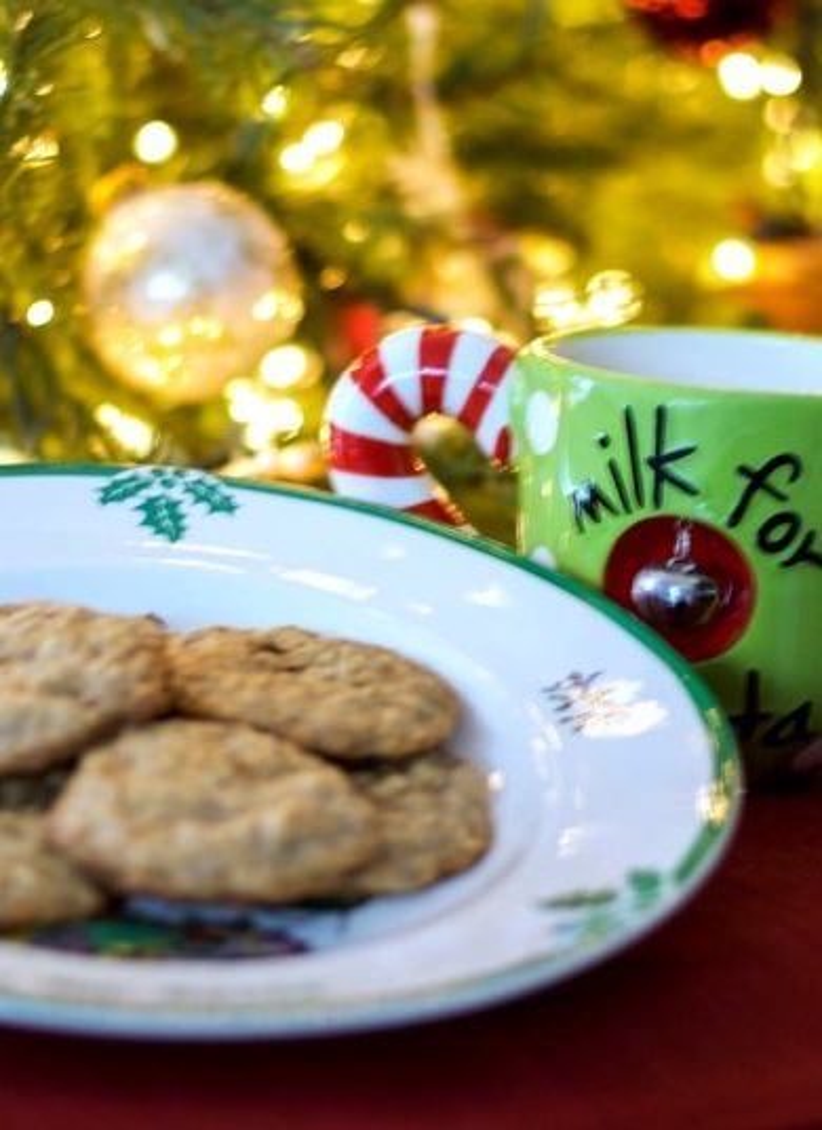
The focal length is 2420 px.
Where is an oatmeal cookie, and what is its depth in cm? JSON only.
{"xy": [213, 816], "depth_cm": 52.0}
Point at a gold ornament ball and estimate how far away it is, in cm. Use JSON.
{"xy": [188, 289], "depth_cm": 82.1}
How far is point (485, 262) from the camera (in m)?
1.024
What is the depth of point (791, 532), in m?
0.611
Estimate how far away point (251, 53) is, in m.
0.818
